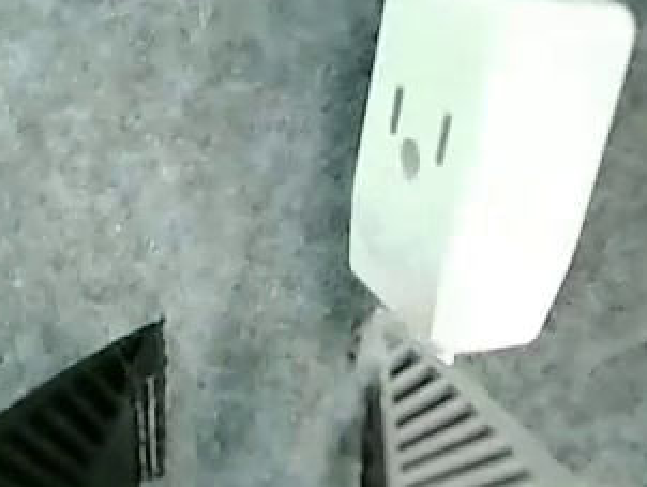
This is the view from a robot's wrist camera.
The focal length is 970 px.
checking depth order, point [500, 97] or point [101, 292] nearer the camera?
Point [500, 97].
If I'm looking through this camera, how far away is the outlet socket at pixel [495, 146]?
116mm.
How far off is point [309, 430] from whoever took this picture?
170mm.
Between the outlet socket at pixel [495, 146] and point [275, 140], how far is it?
47mm.
